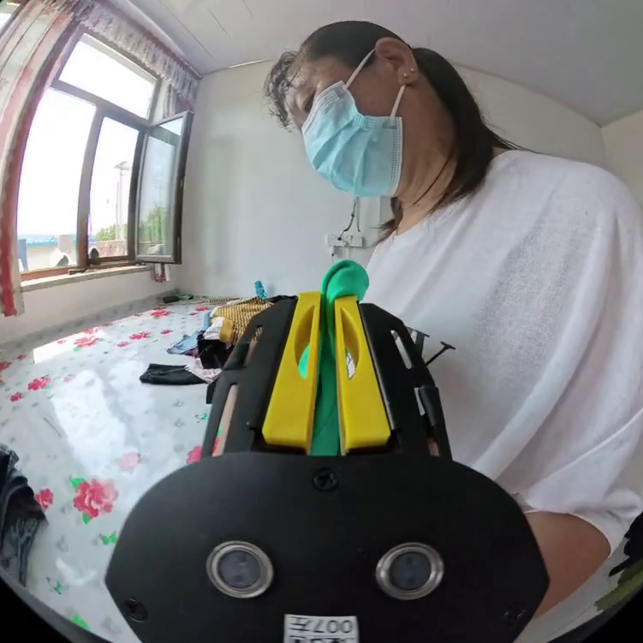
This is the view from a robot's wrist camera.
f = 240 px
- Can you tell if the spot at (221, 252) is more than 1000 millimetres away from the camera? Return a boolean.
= true
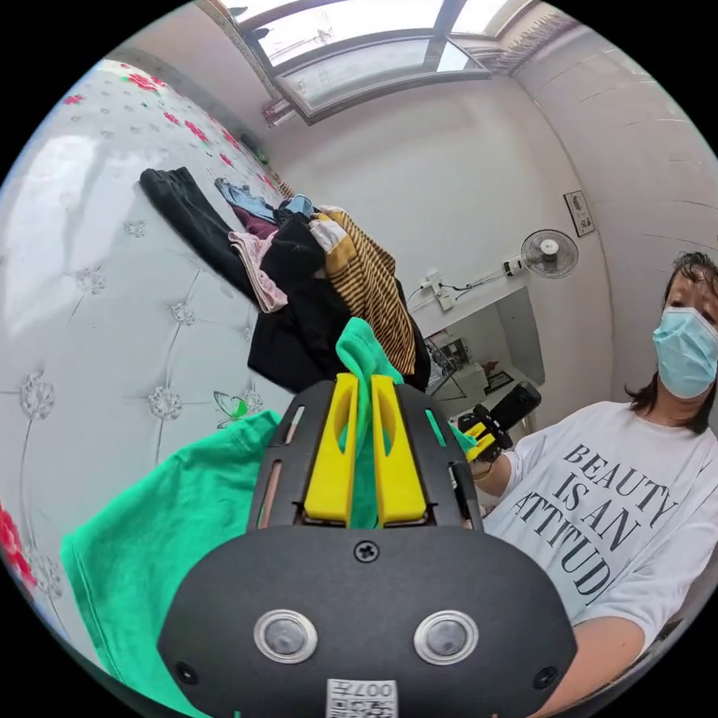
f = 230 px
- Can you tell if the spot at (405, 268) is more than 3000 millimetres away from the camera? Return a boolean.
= false
